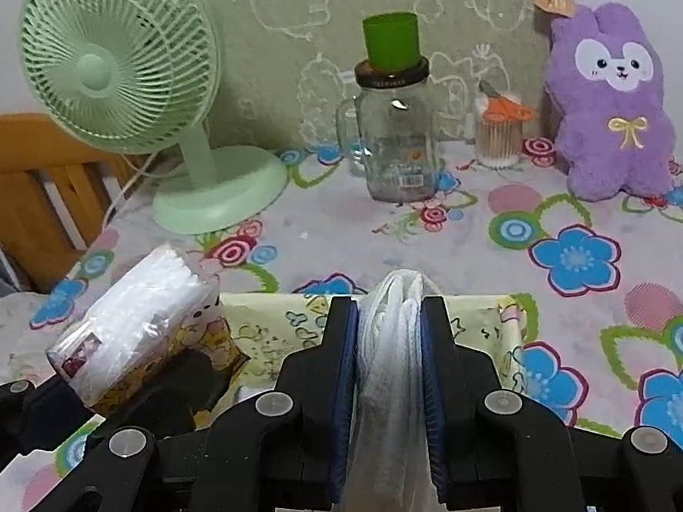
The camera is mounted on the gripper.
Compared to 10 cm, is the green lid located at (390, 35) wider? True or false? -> false
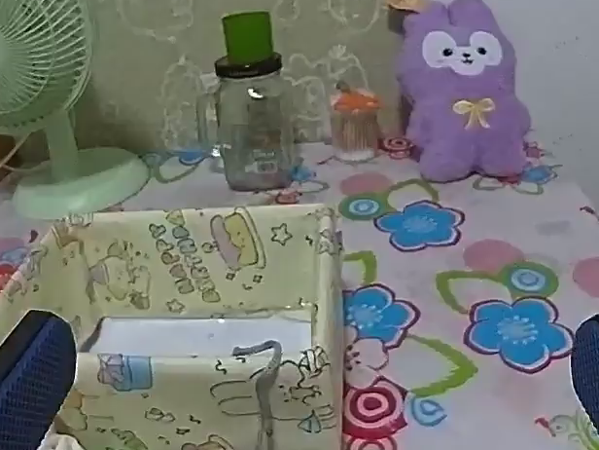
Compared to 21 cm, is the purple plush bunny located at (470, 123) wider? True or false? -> false
